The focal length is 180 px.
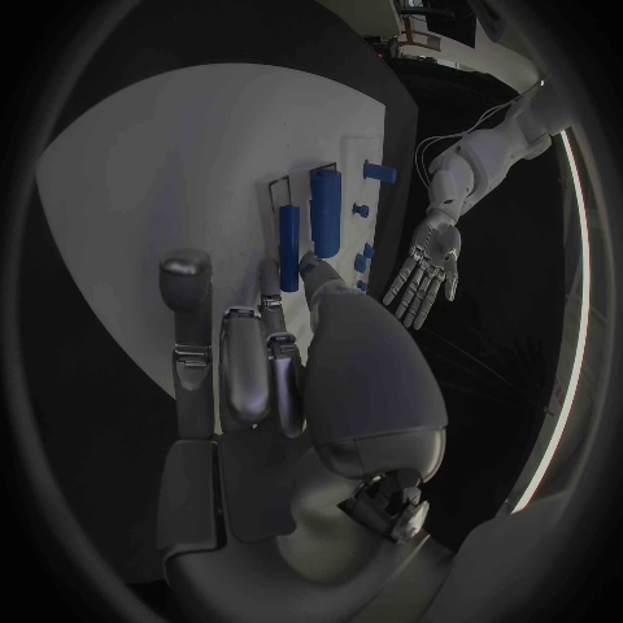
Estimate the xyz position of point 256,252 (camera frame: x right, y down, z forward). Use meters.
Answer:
(-0.041, -0.037, 0.133)

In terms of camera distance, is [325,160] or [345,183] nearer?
[325,160]

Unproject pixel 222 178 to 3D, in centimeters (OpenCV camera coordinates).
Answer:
(-5.3, -6.6, 9.0)

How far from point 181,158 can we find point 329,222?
11.5 centimetres

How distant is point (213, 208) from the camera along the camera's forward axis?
3.66 inches

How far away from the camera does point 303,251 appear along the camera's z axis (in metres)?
0.156

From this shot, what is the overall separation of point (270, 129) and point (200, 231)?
0.255 feet

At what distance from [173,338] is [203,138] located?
104 mm

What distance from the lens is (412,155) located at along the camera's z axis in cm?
45.6

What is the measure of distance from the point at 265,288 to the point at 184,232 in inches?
2.51

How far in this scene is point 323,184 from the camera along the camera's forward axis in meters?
0.123

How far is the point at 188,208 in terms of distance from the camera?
8.1cm

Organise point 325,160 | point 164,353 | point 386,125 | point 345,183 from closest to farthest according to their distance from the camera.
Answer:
point 164,353 → point 325,160 → point 345,183 → point 386,125

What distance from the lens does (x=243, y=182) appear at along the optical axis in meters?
0.102

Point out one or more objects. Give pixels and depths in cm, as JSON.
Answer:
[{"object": "wide block", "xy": [325, 209], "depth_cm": 13.4}, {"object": "slim blue bar", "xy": [290, 248], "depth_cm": 12.9}]

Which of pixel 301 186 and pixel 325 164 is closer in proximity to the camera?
pixel 301 186

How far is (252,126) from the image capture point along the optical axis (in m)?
0.089

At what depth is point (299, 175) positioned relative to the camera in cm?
11.8
